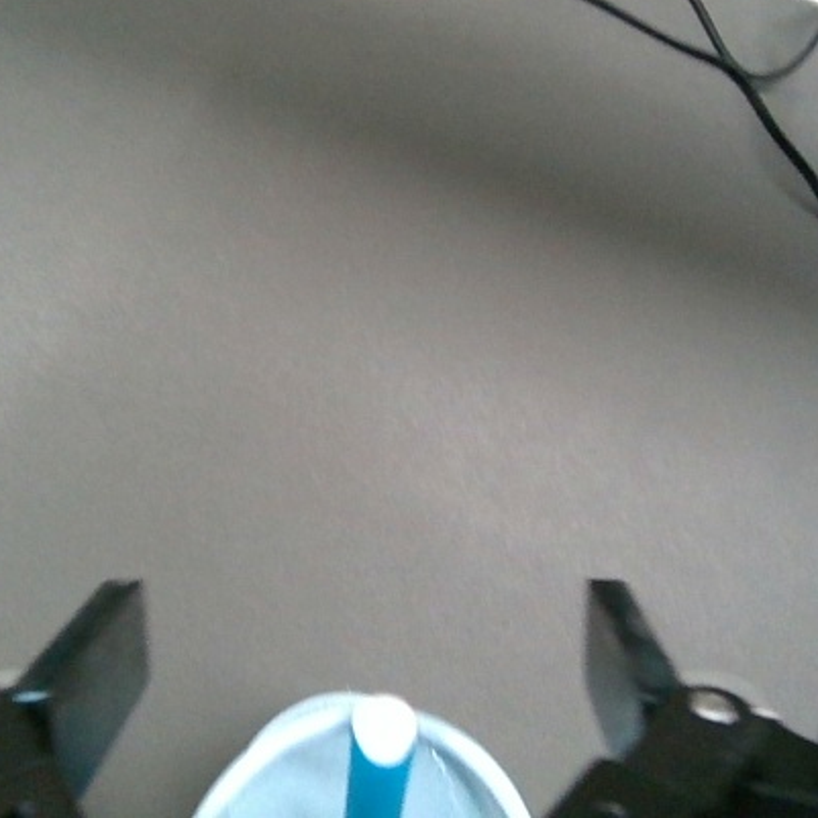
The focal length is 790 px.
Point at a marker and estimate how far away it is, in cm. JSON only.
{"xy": [380, 759], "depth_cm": 14.8}
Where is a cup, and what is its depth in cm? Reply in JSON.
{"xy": [278, 782], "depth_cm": 25.9}
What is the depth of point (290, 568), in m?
0.301
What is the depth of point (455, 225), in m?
0.366
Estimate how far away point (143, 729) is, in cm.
27.6
